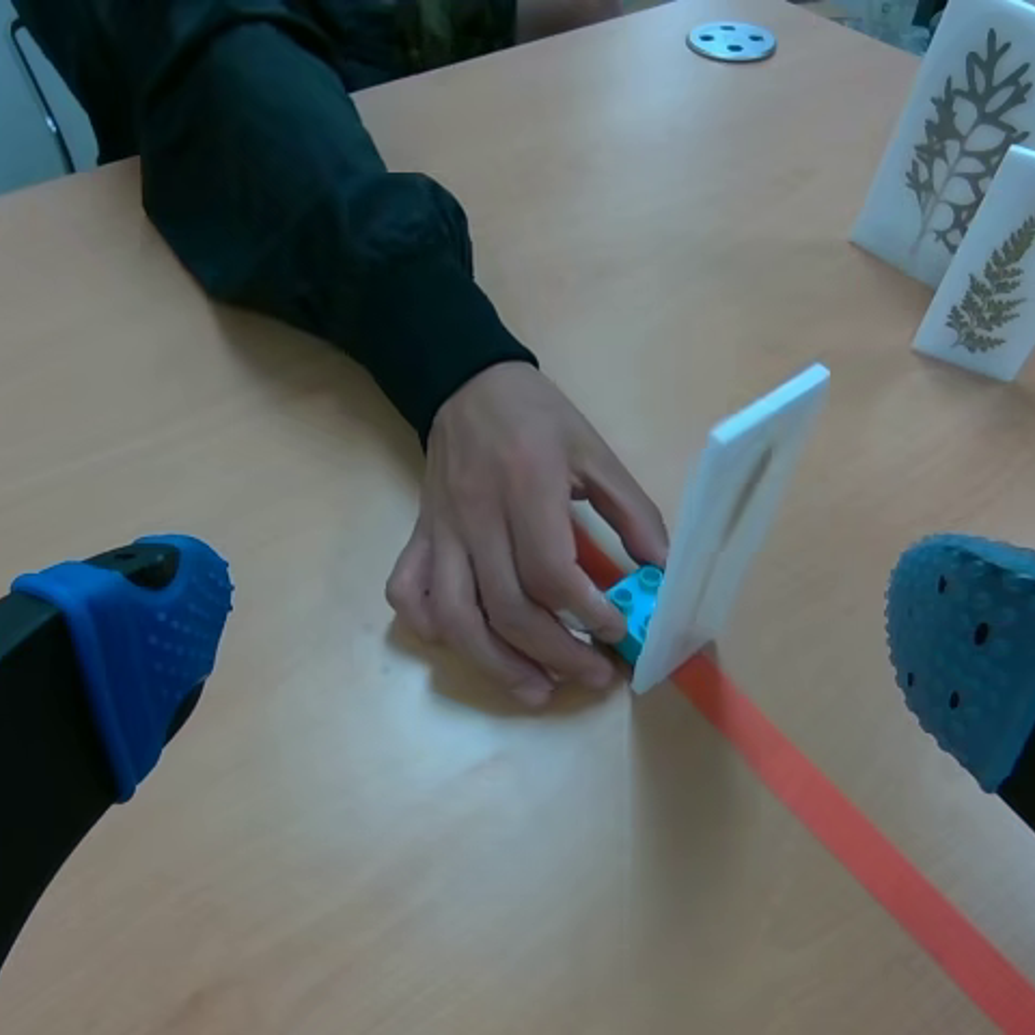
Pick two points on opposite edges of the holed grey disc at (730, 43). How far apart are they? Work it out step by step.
Real span ~ 7.8 cm
Edge pixels: (686, 43), (775, 43)
Span in the image = 775 - 686 = 89 px
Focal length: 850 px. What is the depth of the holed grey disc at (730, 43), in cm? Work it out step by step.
Distance from the camera = focal length * real span / span in the image = 850 * 7.8 / 89 = 74.5 cm
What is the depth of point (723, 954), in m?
0.273
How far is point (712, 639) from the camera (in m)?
0.348
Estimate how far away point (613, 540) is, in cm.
37.9
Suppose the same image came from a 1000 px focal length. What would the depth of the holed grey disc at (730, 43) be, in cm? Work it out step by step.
Distance from the camera = focal length * real span / span in the image = 1000 * 7.8 / 89 = 87.6 cm
